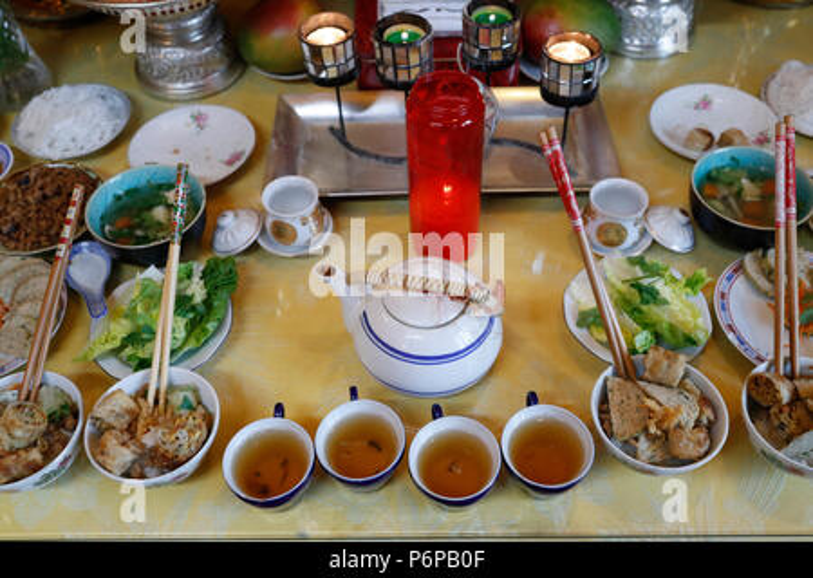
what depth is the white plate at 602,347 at Approximately 92.4 cm.
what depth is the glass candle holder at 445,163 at Approximately 94.0 cm.
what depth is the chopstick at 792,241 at Approximately 86.0 cm.
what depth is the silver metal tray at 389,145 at Approximately 112.5 cm.
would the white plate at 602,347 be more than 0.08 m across Yes
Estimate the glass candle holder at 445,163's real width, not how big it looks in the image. It measures about 6.6 cm.
